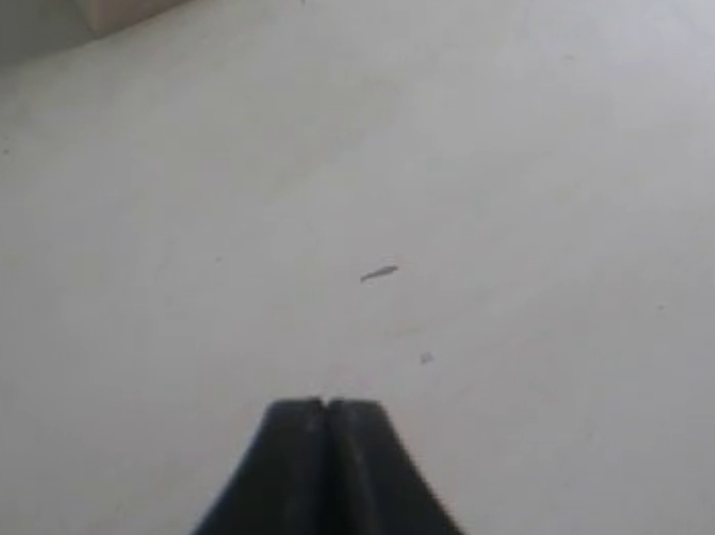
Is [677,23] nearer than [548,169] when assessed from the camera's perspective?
No

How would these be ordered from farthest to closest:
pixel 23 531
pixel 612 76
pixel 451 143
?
pixel 612 76 > pixel 451 143 > pixel 23 531

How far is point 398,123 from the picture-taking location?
0.35 metres

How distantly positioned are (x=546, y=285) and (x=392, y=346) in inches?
2.45

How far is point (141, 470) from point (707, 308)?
8.25 inches

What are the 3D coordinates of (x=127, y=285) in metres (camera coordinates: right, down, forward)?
(-0.073, 0.006, 0.318)

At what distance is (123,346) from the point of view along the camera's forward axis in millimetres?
314

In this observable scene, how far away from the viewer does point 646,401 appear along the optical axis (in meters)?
0.36

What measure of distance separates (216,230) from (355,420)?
22.5cm

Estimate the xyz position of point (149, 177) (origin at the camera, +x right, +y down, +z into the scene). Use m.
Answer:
(-0.068, -0.030, 0.327)

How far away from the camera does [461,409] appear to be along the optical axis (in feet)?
1.11

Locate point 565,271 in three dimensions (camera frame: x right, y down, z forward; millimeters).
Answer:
(74, 1, 361)

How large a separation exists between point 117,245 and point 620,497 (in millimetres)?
188

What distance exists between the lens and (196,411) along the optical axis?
0.32m

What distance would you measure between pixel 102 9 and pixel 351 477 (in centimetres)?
25.0

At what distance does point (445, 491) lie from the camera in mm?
333

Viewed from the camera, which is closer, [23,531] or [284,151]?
[23,531]

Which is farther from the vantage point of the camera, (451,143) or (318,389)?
(451,143)

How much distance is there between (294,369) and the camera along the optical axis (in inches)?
12.87

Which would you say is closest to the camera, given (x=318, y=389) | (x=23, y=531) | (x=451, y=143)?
(x=23, y=531)

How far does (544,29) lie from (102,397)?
0.21 metres

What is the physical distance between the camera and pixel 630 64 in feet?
1.27

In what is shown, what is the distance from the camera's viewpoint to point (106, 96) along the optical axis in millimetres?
329
